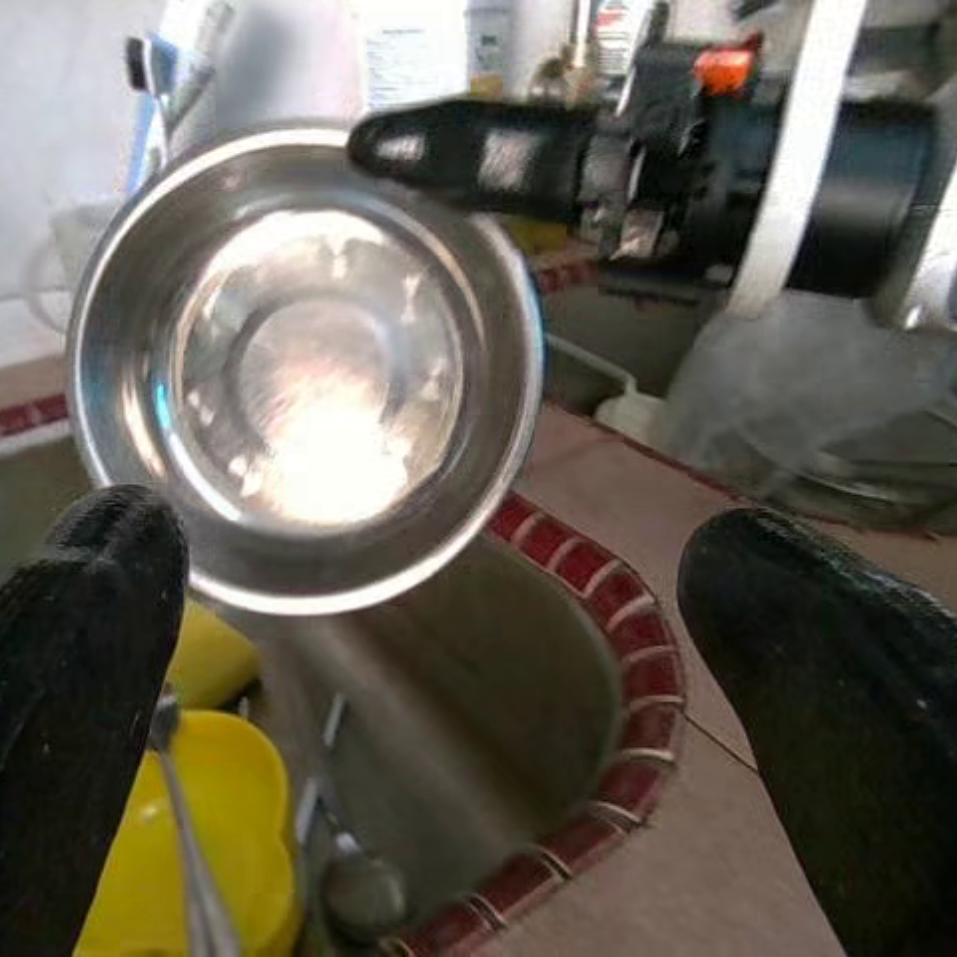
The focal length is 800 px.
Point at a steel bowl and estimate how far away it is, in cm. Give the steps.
Position in the image: (306, 343)
Edges: (96, 253), (498, 501)
Size in pixels = sqrt((498 - 96)**2 + (501 - 253)**2) = 472 px
True size ~ 14.4 cm
Distance from the camera = focal length * true size / size in pixels = 800 * 14.4 / 472 = 24.4 cm
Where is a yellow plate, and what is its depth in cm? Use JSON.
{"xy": [230, 768], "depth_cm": 33.4}
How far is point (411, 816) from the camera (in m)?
0.37
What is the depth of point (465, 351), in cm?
25.1
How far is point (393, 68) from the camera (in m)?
0.45
